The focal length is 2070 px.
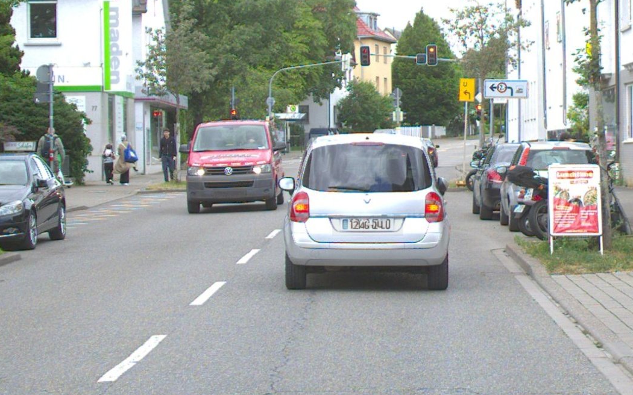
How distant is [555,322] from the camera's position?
1766cm

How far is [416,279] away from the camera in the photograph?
2060cm

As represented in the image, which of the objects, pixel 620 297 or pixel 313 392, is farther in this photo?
pixel 620 297

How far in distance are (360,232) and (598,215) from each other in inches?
233

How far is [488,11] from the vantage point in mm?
58269

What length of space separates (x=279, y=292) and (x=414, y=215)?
196 cm

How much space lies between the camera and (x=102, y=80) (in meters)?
70.8

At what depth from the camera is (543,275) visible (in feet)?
77.3

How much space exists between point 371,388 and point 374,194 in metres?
6.99

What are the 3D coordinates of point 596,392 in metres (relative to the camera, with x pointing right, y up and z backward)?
(1.75, -1.21, -12.87)

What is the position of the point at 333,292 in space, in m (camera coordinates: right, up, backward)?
(0.17, -0.96, -21.01)

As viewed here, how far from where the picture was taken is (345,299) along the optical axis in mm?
20223

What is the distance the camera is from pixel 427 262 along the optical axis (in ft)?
65.2

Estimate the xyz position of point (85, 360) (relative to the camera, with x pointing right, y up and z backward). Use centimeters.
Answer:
(-164, -115, -1482)

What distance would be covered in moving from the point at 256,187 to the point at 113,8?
28.7 m

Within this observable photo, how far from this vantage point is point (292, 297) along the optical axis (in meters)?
20.4

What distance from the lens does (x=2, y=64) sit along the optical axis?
59349 mm

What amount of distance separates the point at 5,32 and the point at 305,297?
46010mm

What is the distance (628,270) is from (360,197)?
418 centimetres
